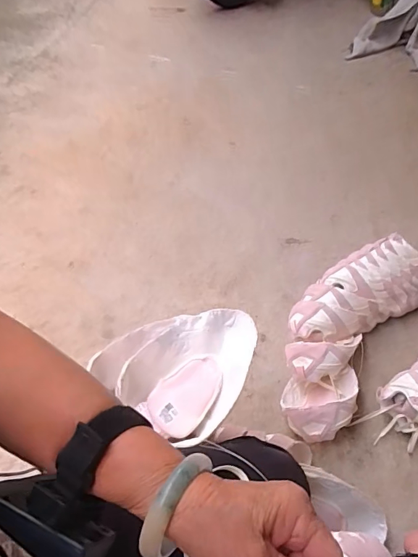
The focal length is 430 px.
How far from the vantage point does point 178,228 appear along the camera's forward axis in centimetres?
126.9

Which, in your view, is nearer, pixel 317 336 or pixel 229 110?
pixel 317 336

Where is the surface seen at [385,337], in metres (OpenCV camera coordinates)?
(0.422, 0.143, 0.963)

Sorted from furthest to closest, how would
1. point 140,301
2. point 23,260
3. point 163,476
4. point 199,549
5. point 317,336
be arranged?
point 23,260
point 140,301
point 317,336
point 163,476
point 199,549

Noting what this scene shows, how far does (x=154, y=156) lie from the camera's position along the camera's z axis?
1.52 m

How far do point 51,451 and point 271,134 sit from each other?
1.45 metres

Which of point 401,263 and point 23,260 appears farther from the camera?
point 23,260

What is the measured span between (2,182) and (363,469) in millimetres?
1388

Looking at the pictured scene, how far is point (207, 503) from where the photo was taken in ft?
0.76

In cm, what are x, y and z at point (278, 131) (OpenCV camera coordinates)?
(25.6, -48.8, 155.9)

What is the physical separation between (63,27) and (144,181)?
112.3 centimetres

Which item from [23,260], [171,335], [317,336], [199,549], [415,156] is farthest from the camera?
[415,156]

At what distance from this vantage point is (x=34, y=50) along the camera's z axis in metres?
2.15

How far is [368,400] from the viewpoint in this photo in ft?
2.92

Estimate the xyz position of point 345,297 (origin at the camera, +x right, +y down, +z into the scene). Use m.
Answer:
(0.293, 0.046, 0.886)

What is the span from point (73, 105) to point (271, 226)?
3.278 ft

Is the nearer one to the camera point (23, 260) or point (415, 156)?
point (23, 260)

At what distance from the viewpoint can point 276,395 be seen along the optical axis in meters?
0.89

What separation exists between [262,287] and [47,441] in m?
0.86

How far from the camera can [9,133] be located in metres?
1.67

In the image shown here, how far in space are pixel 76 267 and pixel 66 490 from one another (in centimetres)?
98.8

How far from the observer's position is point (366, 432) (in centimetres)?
80.1

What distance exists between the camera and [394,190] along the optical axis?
4.183 feet
